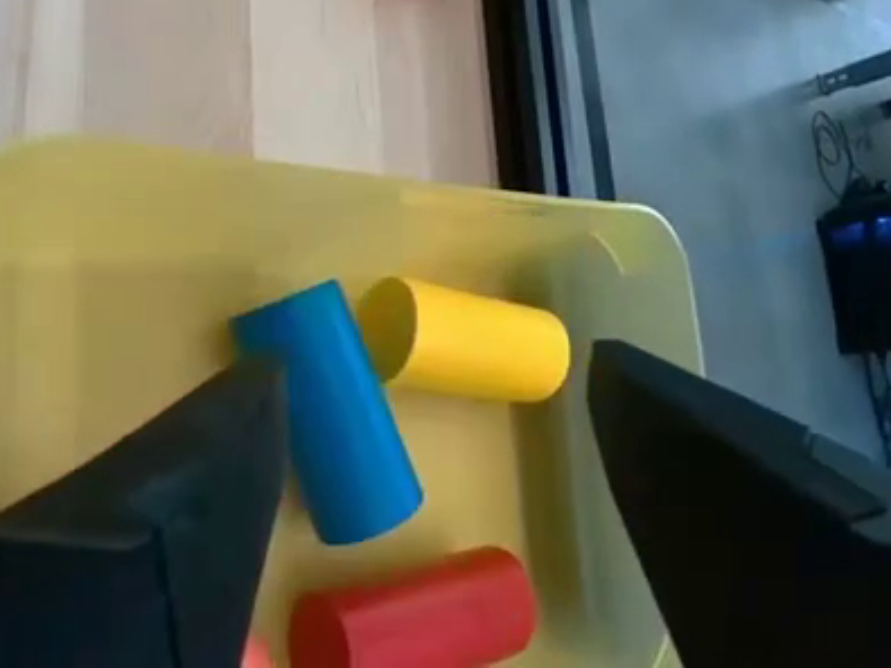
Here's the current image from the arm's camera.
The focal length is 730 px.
To line the hand up with the blue cylinder seen at <328, 409>, how far left or right, and how far up or down? Round it. Tell me briefly. 2 cm left and 4 cm down, roughly.
Compared with the jaws, is the yellow bin seen at <48, 308> on the left or the right? Tell me briefly. Left for the yellow bin seen at <48, 308>.
How far ahead along the tool axis is the blue cylinder seen at <328, 409> from the TCP? Round it. Tell me briefly. 6 cm more.
I need the approach-axis distance from the fingertips to the yellow bin seen at <48, 308>. Round it. Tell me briefly. Roughly 6 cm.
